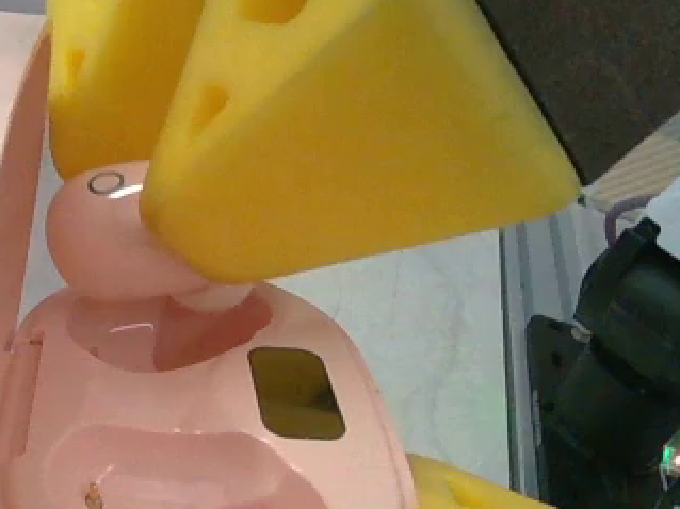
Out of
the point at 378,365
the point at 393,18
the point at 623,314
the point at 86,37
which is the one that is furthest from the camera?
the point at 378,365

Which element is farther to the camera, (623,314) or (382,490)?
(623,314)

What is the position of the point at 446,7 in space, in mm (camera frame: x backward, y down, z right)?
(-63, -18, 8)

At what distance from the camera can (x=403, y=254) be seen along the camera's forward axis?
2.094ft

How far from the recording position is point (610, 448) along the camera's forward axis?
0.502 meters

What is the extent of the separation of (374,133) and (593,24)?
2.1cm

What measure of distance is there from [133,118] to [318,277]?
1.610 ft

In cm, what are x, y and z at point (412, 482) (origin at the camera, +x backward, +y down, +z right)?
(-8.0, 2.1, 0.6)

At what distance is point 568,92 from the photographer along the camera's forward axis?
0.245 feet

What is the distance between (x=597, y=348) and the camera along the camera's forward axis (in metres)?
0.493

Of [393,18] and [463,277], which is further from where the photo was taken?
[463,277]

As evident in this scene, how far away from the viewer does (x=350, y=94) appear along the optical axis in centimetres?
6.8

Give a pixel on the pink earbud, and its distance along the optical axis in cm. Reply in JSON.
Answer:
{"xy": [94, 237], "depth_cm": 8.2}

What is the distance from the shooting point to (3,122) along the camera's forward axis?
0.214ft

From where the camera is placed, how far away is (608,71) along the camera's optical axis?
0.254 ft

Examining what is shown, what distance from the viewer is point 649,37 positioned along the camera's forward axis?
7.9 centimetres

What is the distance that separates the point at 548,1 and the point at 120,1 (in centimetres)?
4.6

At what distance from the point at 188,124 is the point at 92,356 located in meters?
0.027
